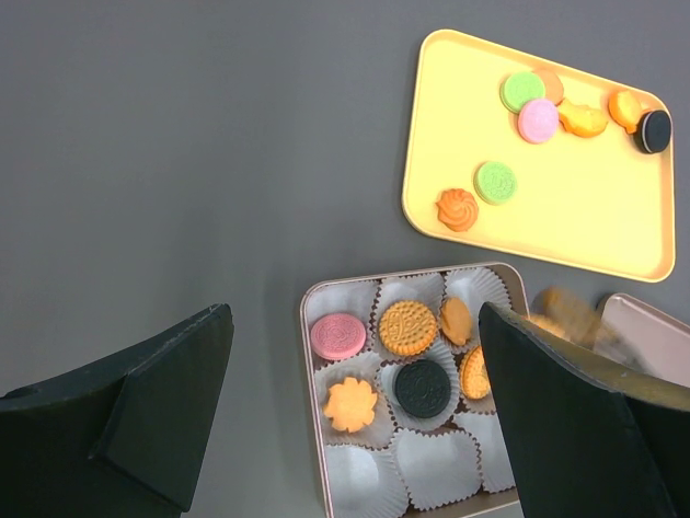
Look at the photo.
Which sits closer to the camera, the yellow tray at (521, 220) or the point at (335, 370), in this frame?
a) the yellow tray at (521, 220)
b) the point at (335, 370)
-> b
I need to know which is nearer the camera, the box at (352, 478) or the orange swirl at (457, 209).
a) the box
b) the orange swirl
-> a
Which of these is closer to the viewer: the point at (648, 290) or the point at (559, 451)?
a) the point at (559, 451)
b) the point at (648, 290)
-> a
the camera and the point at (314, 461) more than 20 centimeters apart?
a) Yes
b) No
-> a
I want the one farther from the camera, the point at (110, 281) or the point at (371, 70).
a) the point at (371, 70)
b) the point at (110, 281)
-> a
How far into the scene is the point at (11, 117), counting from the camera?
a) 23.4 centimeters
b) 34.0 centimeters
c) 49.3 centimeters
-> b
